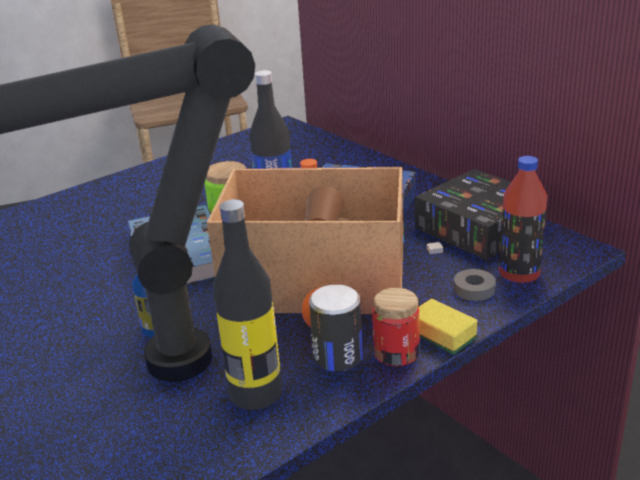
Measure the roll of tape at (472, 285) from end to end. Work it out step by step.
Actual size ≈ 6.5 cm
Edges: (454, 285), (494, 285)
Size in pixels = 494 − 454 = 40 px
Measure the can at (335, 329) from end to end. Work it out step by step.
Actual size ≈ 12.5 cm
Edges: (334, 285), (337, 371)
Size in pixels = √((337 − 334)² + (371 − 285)²) = 86 px
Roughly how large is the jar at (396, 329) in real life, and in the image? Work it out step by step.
Actual size ≈ 11.2 cm
Edges: (396, 288), (396, 365)
Size in pixels = 365 − 288 = 77 px
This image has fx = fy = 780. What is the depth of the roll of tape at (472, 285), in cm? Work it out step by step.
Distance = focal length × actual size ÷ size in pixels = 780 × 6.5 ÷ 40 = 126.8 cm
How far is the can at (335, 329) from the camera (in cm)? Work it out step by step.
Distance = focal length × actual size ÷ size in pixels = 780 × 12.5 ÷ 86 = 113.4 cm
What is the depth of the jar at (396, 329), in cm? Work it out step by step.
Distance = focal length × actual size ÷ size in pixels = 780 × 11.2 ÷ 77 = 113.5 cm
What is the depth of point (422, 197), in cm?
147.3
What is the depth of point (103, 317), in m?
1.310
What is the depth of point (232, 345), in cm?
103.8
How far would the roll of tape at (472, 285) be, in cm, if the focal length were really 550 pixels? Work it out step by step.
Distance = focal length × actual size ÷ size in pixels = 550 × 6.5 ÷ 40 = 89.4 cm
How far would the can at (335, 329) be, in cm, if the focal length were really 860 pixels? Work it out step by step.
Distance = focal length × actual size ÷ size in pixels = 860 × 12.5 ÷ 86 = 125.0 cm
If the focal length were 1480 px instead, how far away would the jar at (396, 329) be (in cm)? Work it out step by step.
Distance = focal length × actual size ÷ size in pixels = 1480 × 11.2 ÷ 77 = 215.3 cm
